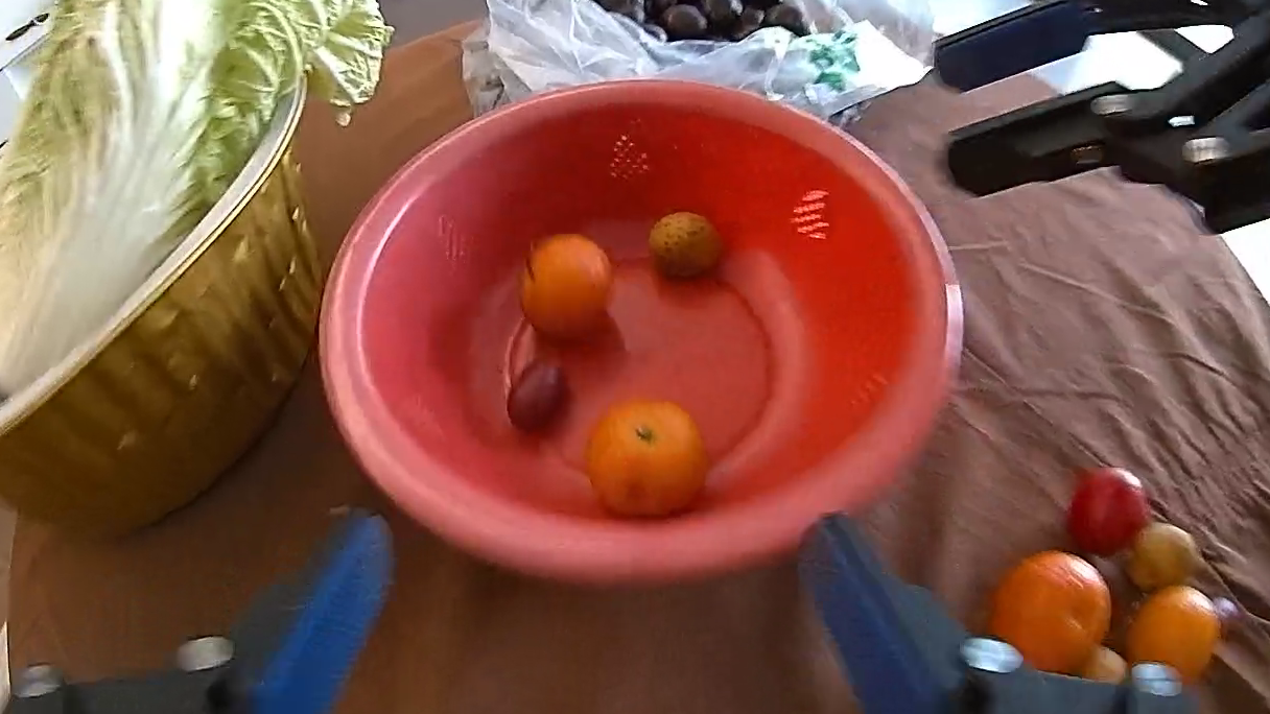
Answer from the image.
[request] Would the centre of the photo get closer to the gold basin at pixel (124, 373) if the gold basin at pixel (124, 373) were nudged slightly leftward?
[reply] No.
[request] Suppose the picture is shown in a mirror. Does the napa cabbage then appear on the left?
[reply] No.
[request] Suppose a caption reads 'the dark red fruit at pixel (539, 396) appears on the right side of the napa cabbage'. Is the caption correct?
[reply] Yes.
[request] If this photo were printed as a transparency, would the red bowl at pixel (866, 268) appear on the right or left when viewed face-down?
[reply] Left.
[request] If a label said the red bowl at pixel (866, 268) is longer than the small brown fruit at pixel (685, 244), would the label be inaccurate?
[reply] No.
